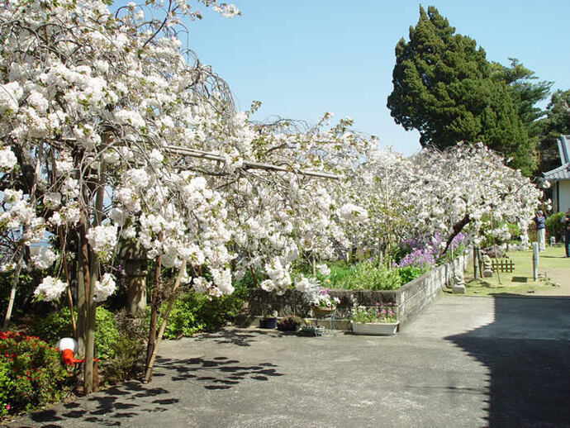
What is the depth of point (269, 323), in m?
9.992
